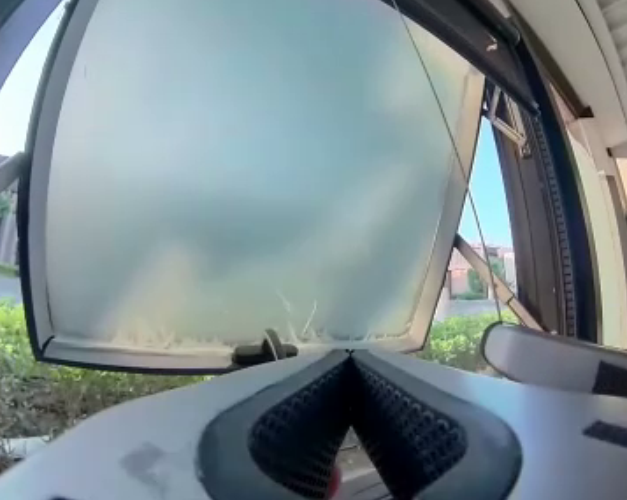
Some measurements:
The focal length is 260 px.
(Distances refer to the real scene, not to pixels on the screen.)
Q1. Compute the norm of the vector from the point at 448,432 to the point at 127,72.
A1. 19.2 in.

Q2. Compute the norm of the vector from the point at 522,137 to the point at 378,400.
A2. 23.2 in.

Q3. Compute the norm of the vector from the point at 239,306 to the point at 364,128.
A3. 15.5 in.

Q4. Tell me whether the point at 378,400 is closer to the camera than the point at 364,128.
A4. Yes.

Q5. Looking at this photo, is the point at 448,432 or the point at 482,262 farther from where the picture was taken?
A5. The point at 482,262.

